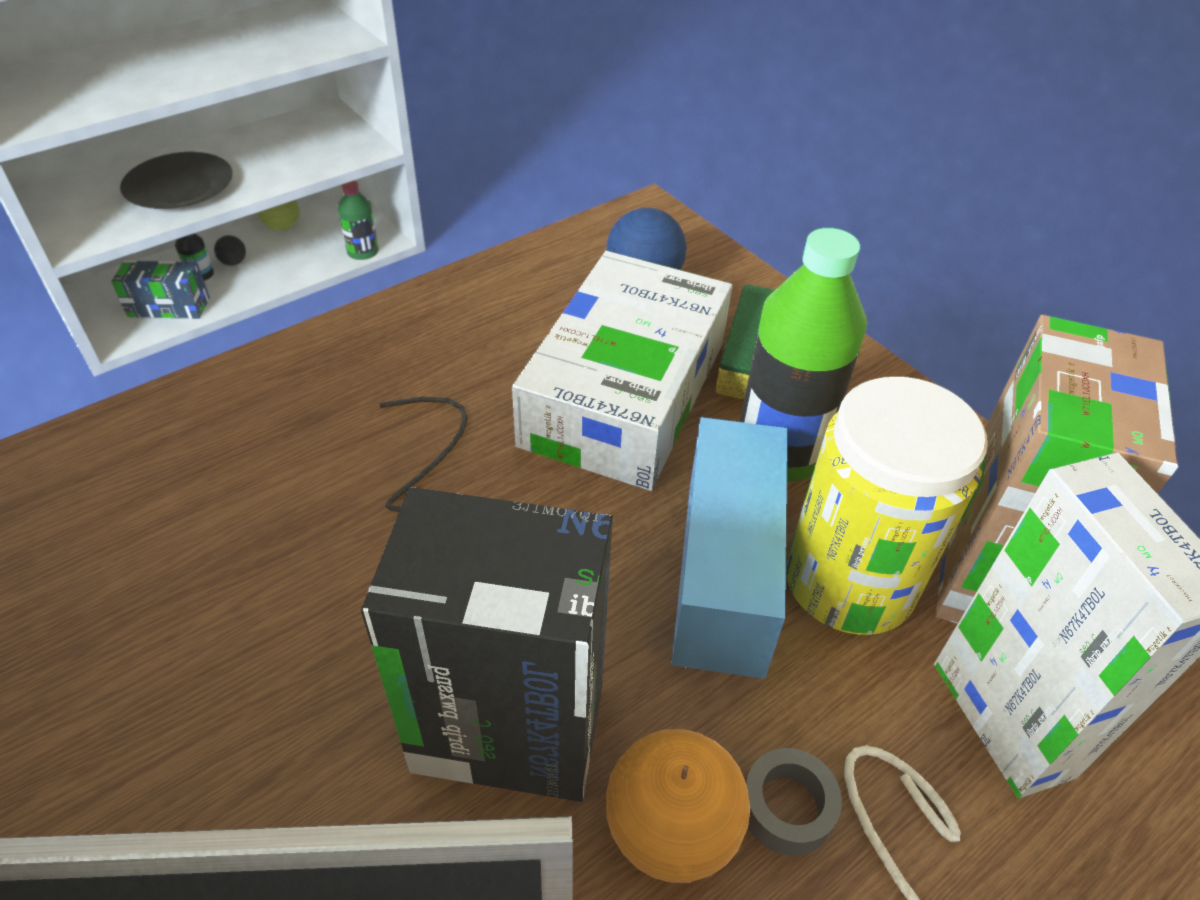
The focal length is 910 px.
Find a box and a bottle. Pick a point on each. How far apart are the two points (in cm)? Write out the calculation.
Box: pixel (621, 369), depth ≈ 61.8 cm
Bottle: pixel (807, 349), depth ≈ 54.6 cm
Difference in the image plane ≈ 11.0 cm
Depth difference = 61.8 - 54.6 = 7.2 cm
Total distance = sqrt(difference in the image plane^2 + depth difference^2) = sqrt(11.0^2 + 7.2^2) = 13.1 cm
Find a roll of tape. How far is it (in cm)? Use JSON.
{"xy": [810, 778], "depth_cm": 48.0}
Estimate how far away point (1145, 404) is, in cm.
45.5
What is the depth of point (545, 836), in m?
0.255
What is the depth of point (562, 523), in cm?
40.1
